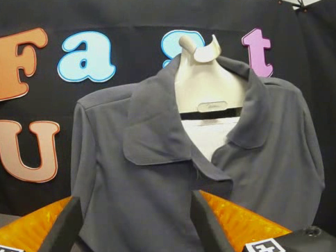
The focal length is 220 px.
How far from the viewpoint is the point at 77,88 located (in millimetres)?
877

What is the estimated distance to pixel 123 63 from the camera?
35.69 inches

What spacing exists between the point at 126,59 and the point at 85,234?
2.677 feet

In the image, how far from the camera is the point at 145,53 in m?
0.923

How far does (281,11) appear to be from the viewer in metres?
1.119

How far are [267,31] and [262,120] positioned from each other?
1054 millimetres

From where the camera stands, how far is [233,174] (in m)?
0.332

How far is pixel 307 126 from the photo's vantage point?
0.363m

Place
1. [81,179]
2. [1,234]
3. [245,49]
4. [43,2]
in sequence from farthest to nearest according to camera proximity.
[245,49] → [43,2] → [81,179] → [1,234]

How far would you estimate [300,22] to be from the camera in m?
1.175

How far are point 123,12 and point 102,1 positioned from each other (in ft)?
0.415

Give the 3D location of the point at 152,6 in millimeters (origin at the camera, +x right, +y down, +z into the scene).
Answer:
(-54, -645, 917)

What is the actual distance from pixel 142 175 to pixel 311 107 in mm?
1351

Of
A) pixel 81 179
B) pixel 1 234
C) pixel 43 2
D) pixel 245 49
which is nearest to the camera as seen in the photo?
pixel 1 234

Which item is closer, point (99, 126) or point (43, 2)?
point (99, 126)

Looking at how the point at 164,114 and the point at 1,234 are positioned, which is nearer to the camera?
the point at 1,234

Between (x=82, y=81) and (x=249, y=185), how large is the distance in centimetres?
80.1

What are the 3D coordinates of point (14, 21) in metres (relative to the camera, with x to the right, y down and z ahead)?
(-0.709, -0.550, 0.745)

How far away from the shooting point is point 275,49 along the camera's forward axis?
1115 mm

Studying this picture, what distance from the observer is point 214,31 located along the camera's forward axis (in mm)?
1001

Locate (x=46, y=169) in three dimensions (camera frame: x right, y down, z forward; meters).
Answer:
(-0.543, 0.243, 0.901)

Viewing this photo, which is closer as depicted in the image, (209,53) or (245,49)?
(209,53)

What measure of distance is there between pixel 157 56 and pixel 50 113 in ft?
1.810
